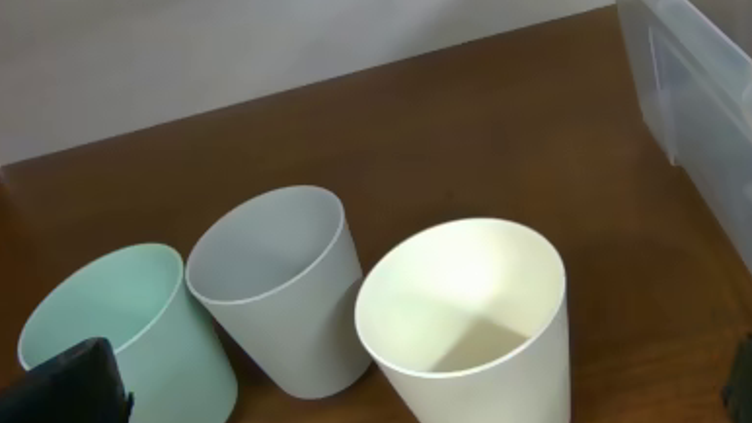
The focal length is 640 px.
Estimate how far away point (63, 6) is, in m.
0.609
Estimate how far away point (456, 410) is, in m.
0.214
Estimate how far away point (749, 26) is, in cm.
41.7
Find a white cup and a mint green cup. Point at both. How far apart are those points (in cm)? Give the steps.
White cup: at (462, 320), depth ≈ 27.5 cm
Mint green cup: at (121, 301), depth ≈ 32.1 cm
Gap across the image ≈ 17.2 cm
Depth gap = 32.1 − 27.5 = 4.6 cm
Straight-line distance = √(gap across the image² + depth gap²) = √(17.2² + 4.6²) = 17.8 cm
